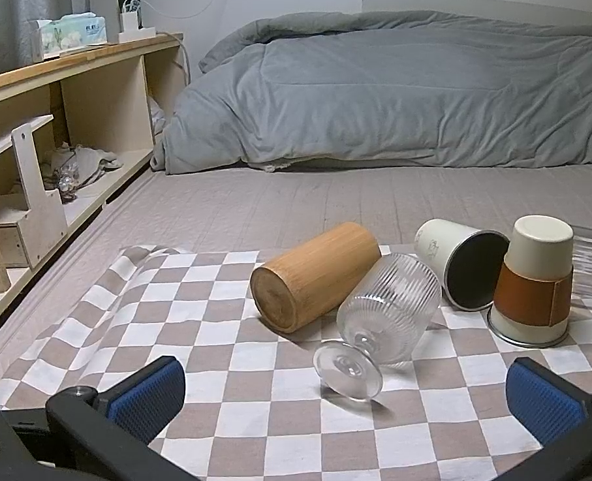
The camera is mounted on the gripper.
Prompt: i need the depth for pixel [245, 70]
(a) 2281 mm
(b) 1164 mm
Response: (b)

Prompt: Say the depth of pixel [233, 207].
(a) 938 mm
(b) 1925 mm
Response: (a)

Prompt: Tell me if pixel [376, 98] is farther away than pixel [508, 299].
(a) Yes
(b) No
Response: (a)

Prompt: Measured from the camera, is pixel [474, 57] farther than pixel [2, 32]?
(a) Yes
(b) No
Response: (a)

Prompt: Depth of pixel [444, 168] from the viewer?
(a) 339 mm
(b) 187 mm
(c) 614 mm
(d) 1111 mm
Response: (d)

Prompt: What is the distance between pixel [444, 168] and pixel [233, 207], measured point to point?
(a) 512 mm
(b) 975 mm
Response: (a)

